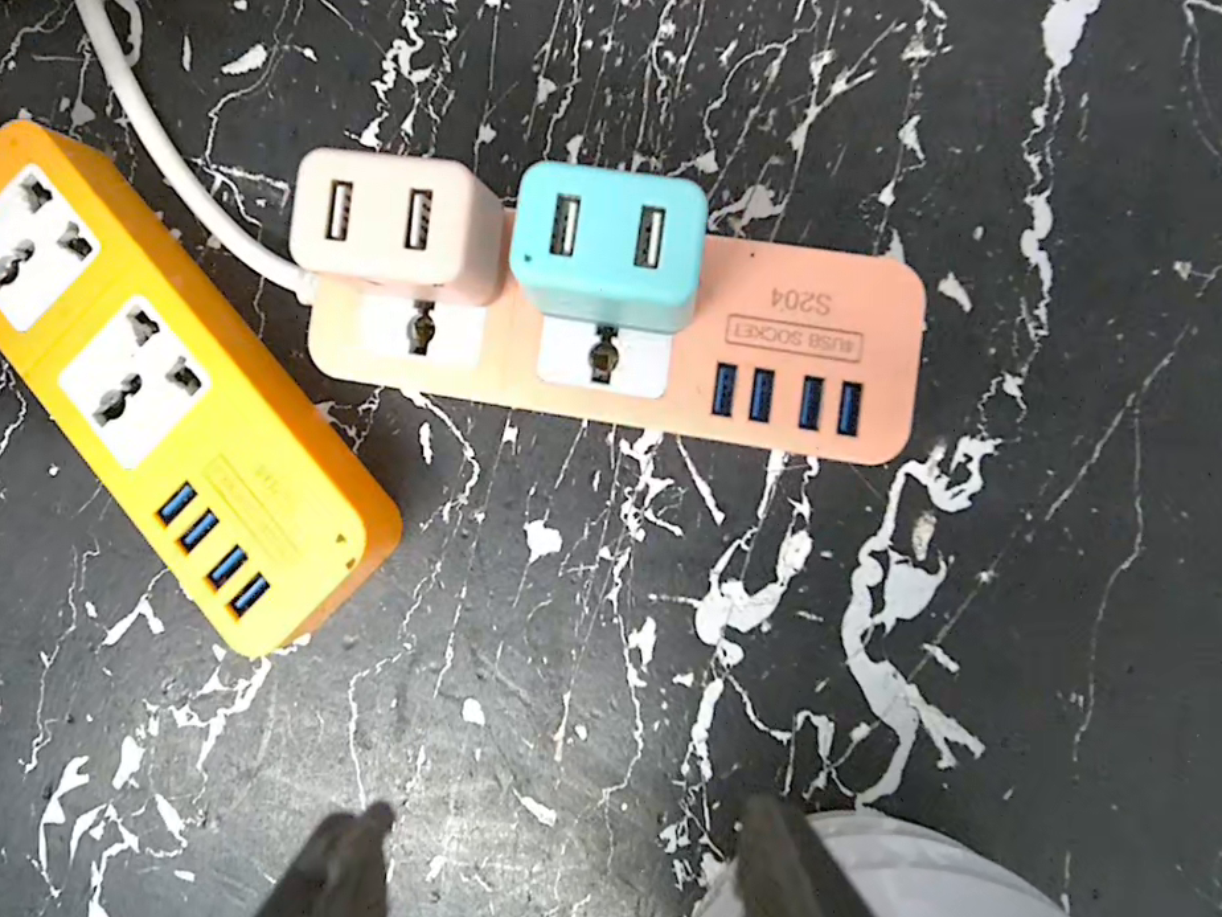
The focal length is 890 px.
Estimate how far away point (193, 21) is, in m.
0.286
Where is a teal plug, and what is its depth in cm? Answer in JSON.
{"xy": [606, 230], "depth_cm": 18.6}
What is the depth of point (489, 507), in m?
0.264
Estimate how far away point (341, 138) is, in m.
0.277
